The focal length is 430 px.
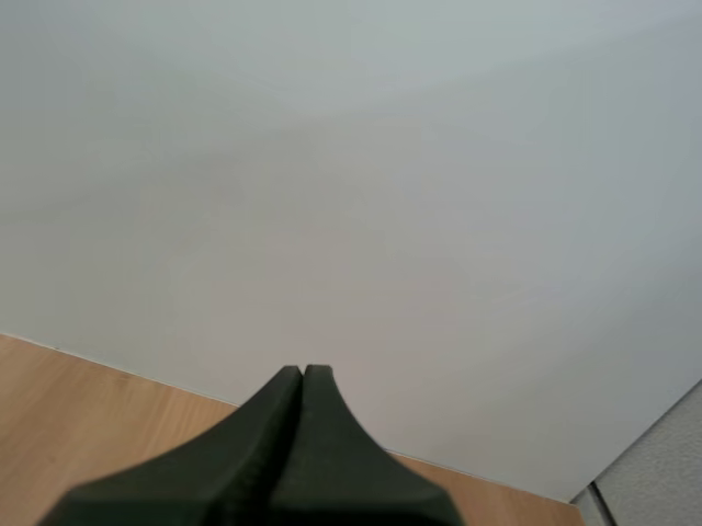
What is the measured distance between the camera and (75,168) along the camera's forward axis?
1.060 ft

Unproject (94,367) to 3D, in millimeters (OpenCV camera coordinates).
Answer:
(-259, 100, 421)

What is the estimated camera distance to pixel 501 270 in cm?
35.7

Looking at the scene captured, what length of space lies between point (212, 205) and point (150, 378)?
0.22m

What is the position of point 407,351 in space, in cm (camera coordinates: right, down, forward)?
(5.1, 8.0, 40.6)

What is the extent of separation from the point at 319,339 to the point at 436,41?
0.867ft

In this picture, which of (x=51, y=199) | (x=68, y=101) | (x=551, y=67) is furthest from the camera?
(x=51, y=199)

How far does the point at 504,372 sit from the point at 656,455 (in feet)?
0.66

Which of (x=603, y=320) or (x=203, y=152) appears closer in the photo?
(x=203, y=152)

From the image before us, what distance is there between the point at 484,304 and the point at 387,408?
0.518 ft

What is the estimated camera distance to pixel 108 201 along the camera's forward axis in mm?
336

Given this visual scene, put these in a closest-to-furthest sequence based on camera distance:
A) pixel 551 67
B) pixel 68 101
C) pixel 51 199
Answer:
pixel 551 67 < pixel 68 101 < pixel 51 199

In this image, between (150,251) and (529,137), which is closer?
(529,137)

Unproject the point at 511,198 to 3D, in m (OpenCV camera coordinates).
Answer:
(0.121, -0.053, 0.325)

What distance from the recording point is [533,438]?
466 millimetres

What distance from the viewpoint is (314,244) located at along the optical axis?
34.9 centimetres

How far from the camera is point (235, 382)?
43.6 cm

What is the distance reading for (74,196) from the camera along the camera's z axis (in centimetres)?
33.6

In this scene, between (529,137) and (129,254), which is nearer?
(529,137)

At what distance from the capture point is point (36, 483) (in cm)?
32.2

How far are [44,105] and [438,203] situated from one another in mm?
294

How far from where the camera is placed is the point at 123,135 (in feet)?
1.01

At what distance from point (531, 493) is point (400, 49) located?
518mm
